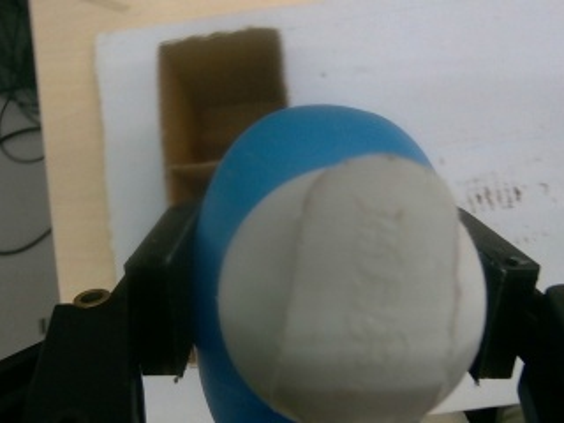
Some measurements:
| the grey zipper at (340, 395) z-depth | Not found |
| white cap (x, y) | (351, 286) |
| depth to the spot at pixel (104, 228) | 47.2cm |
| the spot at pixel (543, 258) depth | 44.4cm |
